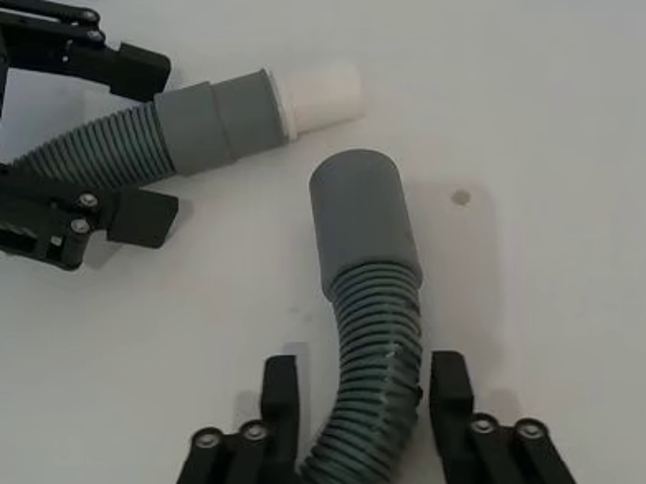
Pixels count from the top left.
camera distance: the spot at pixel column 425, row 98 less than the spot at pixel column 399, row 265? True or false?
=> false
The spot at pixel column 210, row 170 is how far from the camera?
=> 20.2 cm
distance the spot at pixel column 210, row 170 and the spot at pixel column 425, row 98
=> 6.9 cm
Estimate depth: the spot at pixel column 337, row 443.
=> 14.7 cm
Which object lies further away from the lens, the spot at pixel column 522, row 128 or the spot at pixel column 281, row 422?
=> the spot at pixel column 522, row 128
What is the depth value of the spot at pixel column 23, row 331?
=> 18.4 cm
